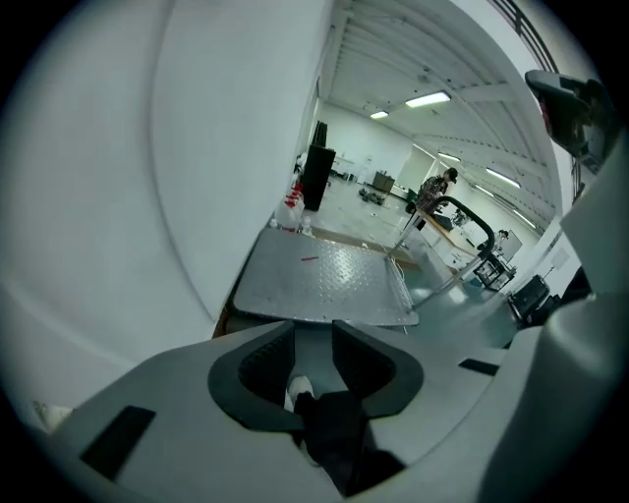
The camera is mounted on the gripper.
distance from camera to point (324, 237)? 1771 mm
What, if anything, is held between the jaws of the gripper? Nothing
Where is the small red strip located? The small red strip is on the grey metal platform of the cart.
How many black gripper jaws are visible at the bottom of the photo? Two
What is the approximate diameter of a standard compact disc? About 12 centimetres
